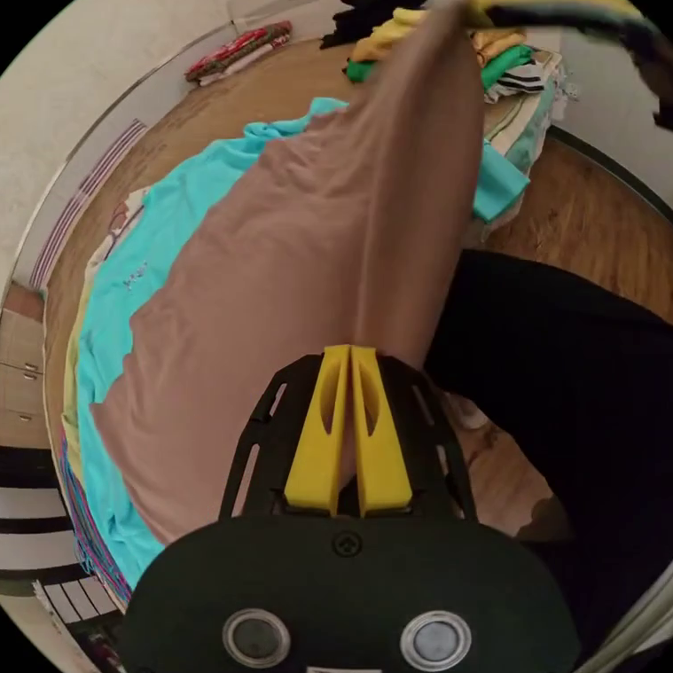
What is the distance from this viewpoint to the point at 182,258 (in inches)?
11.60

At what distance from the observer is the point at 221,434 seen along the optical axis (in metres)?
0.208

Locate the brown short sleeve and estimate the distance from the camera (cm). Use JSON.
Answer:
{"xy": [296, 273], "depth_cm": 23.4}

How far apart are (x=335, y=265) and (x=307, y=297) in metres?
0.039

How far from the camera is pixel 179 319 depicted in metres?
0.273

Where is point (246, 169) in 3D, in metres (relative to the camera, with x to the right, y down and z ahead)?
(-0.139, -0.250, 0.317)

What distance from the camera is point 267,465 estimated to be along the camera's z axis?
0.067 meters

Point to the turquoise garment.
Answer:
(115, 309)

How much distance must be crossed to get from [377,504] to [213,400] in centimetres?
21.3

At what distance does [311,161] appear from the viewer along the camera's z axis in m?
0.279

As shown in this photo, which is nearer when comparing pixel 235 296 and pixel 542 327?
pixel 542 327

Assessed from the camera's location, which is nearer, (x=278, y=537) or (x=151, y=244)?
(x=278, y=537)

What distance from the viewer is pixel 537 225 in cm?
79.1

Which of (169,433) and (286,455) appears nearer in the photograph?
(286,455)

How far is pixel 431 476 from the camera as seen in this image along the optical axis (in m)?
0.062

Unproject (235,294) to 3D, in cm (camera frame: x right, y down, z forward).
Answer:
(-10.7, -4.5, 25.3)

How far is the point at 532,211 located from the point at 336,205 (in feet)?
3.625

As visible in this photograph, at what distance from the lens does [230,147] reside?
35.1cm

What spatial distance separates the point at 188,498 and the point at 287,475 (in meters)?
0.206
